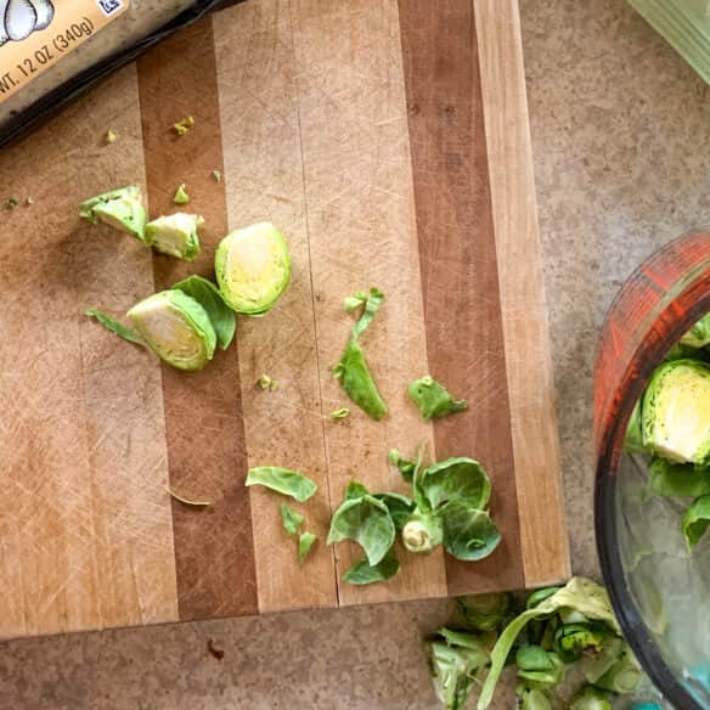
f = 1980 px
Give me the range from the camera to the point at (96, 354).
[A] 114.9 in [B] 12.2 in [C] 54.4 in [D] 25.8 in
[D]

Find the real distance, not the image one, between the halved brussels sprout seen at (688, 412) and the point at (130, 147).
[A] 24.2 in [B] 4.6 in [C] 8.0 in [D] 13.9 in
[C]

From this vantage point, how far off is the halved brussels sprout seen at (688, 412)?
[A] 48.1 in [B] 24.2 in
[B]

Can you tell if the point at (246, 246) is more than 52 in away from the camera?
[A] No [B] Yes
[A]

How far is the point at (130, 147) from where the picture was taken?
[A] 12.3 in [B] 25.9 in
[B]

